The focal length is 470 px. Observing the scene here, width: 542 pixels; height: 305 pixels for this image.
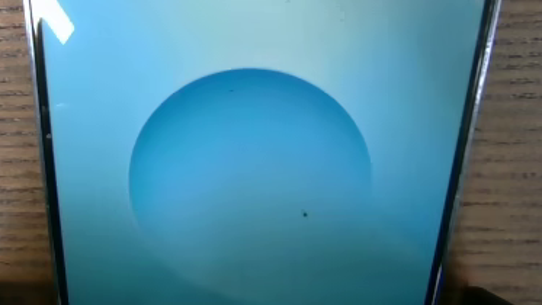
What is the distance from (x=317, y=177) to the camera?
8.2cm

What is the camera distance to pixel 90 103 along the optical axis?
0.247 ft

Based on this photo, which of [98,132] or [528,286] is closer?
[98,132]

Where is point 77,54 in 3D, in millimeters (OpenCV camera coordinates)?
(-31, -16, 72)

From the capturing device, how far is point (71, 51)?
7.2 cm

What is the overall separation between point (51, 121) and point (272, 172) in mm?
38

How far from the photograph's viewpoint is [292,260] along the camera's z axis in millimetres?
87

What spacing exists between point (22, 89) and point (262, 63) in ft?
0.14

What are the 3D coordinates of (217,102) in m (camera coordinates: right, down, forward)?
(-0.009, -0.008, 0.077)

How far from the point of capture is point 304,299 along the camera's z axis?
9.1 cm

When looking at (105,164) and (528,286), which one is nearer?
(105,164)

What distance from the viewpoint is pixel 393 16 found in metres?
0.07

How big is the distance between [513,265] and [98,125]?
8.7cm

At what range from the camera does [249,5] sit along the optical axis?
71mm

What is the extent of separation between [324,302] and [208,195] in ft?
0.10

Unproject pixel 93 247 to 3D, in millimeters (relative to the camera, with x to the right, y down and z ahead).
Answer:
(-33, 17, 84)

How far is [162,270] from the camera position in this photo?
86 mm

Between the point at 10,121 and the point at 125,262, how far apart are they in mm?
34

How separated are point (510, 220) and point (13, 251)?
0.327 ft

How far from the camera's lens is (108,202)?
0.08 meters

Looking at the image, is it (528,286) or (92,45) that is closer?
(92,45)
